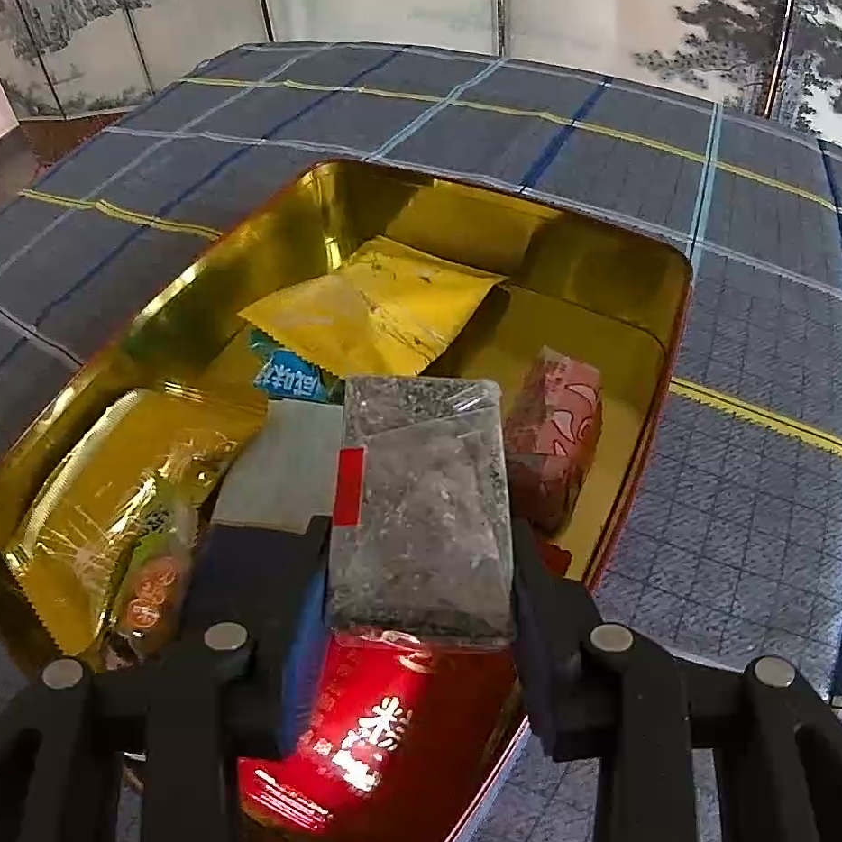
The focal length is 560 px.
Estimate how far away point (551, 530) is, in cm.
17.6
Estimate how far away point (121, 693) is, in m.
0.066
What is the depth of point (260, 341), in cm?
20.8
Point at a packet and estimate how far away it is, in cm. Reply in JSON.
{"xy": [423, 483], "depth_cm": 11.1}
